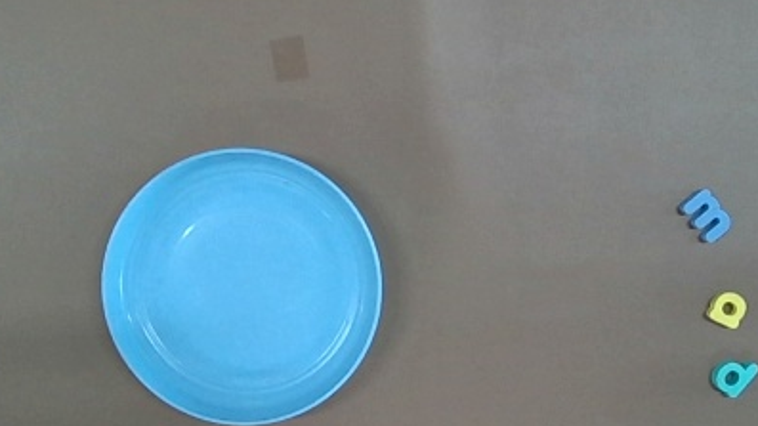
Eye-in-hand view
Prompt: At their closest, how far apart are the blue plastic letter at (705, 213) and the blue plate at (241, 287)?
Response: 22.7 centimetres

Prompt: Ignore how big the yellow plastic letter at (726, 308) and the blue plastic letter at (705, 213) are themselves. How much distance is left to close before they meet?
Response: 4.1 centimetres

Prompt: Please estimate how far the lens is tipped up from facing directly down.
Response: 3 deg

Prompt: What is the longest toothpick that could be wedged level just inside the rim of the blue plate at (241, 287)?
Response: 18.7 centimetres

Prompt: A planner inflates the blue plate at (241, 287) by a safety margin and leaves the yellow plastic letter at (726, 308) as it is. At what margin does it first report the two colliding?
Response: 24.7 centimetres

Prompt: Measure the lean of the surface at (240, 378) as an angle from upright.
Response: 77 deg

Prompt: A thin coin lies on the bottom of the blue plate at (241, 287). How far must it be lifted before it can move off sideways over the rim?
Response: 1.9 centimetres

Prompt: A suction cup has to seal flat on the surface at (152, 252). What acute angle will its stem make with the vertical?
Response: 20 deg

